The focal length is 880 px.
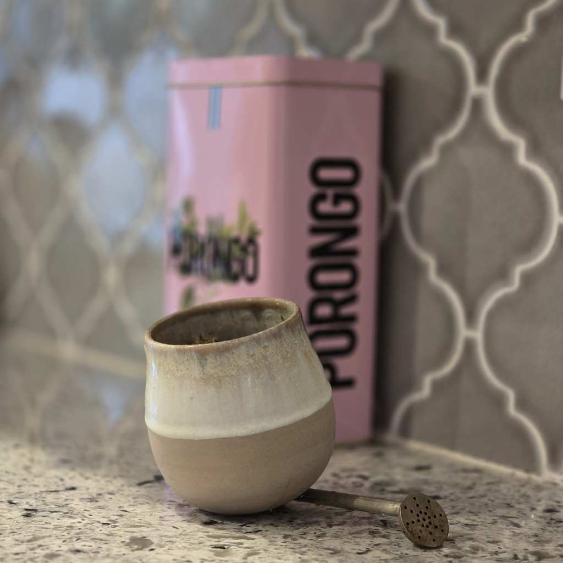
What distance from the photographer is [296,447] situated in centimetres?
53

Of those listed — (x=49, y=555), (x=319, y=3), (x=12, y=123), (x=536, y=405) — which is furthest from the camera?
(x=12, y=123)

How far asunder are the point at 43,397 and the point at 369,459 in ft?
1.22

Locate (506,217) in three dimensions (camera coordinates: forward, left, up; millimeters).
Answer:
(677, -174, 49)

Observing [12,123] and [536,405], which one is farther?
[12,123]

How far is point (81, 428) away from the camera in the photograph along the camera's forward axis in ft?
2.64

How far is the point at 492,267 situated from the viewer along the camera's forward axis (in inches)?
27.1

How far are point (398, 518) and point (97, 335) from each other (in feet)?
2.07

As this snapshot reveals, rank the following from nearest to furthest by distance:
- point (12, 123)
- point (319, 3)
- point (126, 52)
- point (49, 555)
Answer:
1. point (49, 555)
2. point (319, 3)
3. point (126, 52)
4. point (12, 123)

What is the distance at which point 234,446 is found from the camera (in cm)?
52

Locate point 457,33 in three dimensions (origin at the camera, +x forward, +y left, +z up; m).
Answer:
(0.70, -0.14, 0.20)

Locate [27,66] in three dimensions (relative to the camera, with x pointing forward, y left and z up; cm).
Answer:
(116, 34, 29)

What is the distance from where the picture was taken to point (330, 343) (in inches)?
29.0

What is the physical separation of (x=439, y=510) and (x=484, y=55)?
0.35m

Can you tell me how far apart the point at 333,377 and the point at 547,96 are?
0.28 m

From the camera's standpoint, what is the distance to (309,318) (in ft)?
2.37

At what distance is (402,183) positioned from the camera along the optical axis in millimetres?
752

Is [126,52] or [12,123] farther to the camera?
[12,123]

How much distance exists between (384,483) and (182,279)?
25cm

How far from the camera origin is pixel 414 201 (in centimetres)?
74

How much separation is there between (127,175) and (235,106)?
1.12 ft

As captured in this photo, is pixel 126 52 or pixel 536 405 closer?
pixel 536 405

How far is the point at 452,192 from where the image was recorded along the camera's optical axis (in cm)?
71
